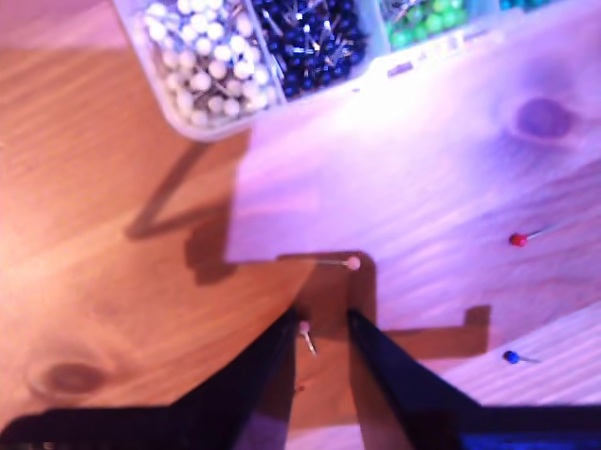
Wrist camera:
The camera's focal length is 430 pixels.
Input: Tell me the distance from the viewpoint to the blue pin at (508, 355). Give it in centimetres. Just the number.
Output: 14.1
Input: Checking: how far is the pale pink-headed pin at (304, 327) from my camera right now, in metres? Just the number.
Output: 0.133
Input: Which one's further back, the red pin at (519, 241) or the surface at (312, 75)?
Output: red pin at (519, 241)
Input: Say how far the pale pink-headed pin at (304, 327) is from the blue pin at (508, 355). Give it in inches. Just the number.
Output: 2.7
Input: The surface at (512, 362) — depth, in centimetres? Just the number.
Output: 14.1
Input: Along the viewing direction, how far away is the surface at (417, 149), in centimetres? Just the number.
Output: 12.0
